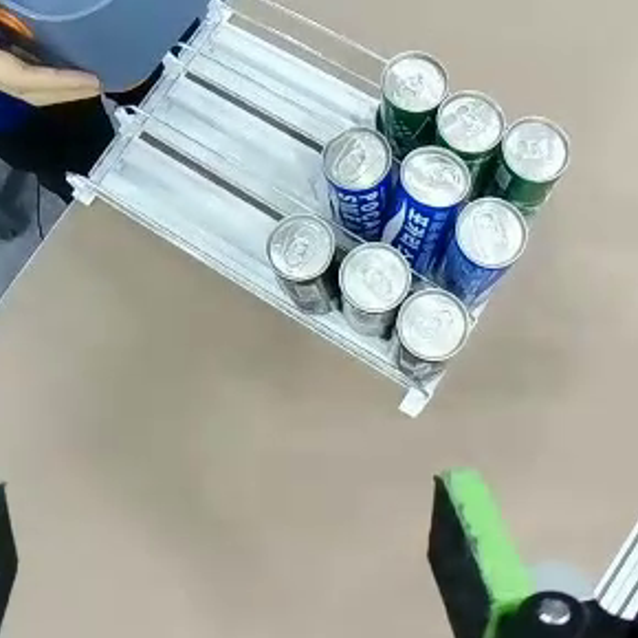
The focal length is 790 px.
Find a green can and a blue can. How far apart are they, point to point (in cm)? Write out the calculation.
Green can: at (531, 170), depth: about 54.6 cm
Blue can: at (491, 232), depth: about 53.7 cm
Gap across the image: about 5.7 cm
Depth gap = 54.6 - 53.7 = 0.9 cm
Total distance = sqrt(gap across the image^2 + depth gap^2) = sqrt(5.7^2 + 0.9^2) = 5.8 cm
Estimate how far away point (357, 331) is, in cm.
66.0
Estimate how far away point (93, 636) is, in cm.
63.6
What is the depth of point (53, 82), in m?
0.463
